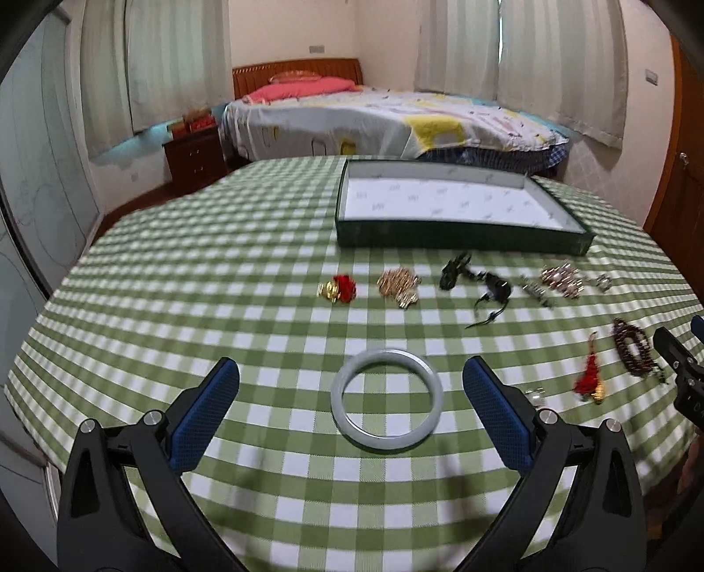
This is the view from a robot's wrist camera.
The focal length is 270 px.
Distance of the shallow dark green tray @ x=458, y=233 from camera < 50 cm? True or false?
true

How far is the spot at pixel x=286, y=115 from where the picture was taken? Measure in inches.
I'd say 39.2 in.

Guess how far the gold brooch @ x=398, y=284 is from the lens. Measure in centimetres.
Somewhere near 23.1 cm.

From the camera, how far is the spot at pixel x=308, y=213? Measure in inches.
Its depth is about 13.3 in.

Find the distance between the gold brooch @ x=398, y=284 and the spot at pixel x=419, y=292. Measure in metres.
Looks like 0.019 m.

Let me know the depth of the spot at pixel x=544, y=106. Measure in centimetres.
The depth is 107.8 cm.

